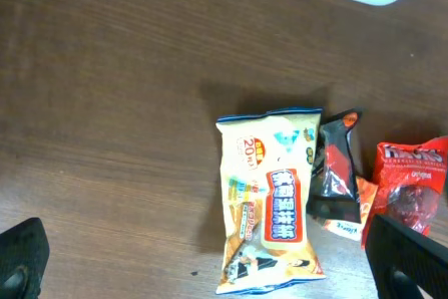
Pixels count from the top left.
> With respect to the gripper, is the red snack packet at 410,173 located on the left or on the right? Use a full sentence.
To grasp the red snack packet at 410,173, the jaws have to slide right.
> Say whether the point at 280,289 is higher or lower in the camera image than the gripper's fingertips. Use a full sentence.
In the camera image, the point at 280,289 appears lower than the gripper's fingertips.
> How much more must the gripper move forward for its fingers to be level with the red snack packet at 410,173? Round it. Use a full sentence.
The forward distance from the fingertips along the gripper's pointing direction to the red snack packet at 410,173 is 26cm.
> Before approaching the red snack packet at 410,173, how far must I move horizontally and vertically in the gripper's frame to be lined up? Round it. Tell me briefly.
You'd move 25cm right and 16cm down.
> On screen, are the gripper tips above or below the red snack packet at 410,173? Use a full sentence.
The gripper tips appear below the red snack packet at 410,173 in the frame.
